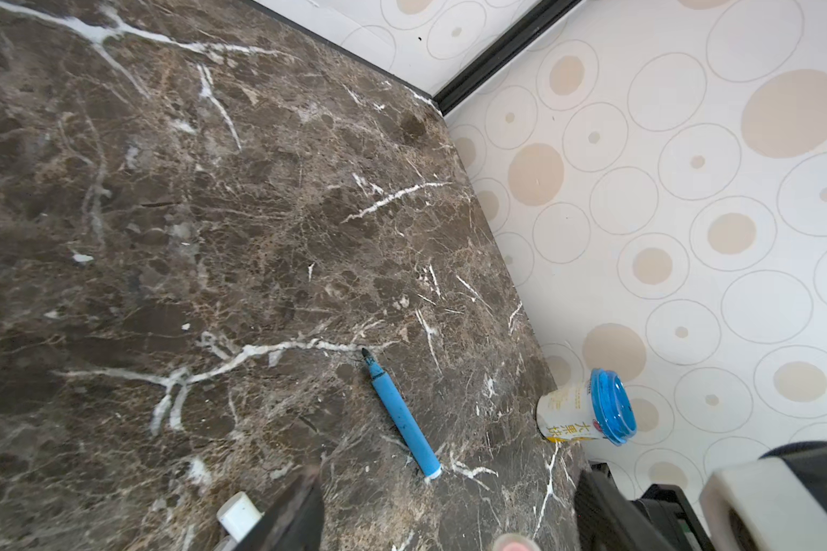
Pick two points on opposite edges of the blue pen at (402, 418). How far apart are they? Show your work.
Real size ≈ 12.3 cm
Edge pixels: (362, 348), (436, 477)
Size in the image = √((436 - 362)² + (477 - 348)²) = 149 px
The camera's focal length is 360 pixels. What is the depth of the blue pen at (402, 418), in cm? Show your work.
Distance = focal length × real size / size in the image = 360 × 12.3 / 149 = 29.7 cm
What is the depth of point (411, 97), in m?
0.575
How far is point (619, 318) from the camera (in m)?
0.635
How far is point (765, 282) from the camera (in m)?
0.530
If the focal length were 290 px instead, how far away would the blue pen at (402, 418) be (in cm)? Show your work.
Distance = focal length × real size / size in the image = 290 × 12.3 / 149 = 23.9 cm
